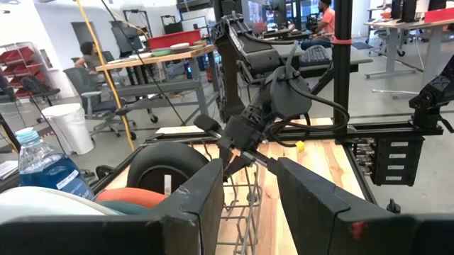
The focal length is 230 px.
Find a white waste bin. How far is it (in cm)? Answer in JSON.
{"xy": [65, 115], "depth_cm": 239.4}
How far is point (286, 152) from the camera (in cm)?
75.2
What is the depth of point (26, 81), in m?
3.375
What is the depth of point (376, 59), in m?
4.754
